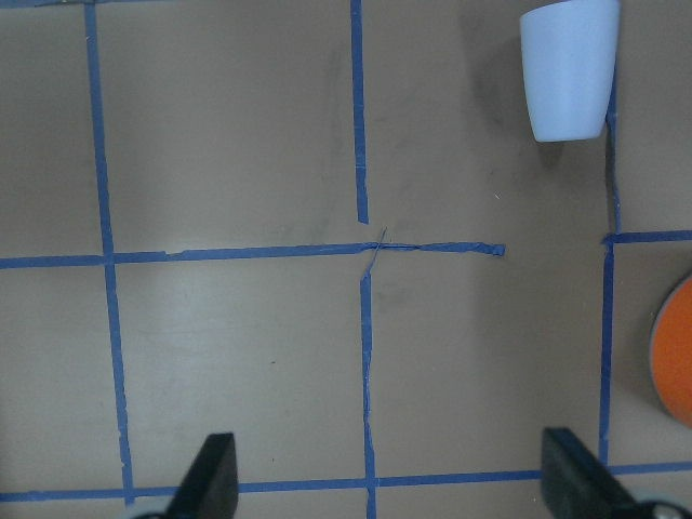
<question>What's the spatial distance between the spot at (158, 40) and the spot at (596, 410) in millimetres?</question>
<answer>~552 mm</answer>
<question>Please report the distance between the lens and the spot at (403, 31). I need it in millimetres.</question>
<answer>~459 mm</answer>
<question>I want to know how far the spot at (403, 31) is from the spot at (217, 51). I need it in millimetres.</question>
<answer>~171 mm</answer>
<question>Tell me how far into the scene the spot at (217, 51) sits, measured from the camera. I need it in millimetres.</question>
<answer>~457 mm</answer>
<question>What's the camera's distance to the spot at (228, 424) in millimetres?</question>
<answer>~500 mm</answer>
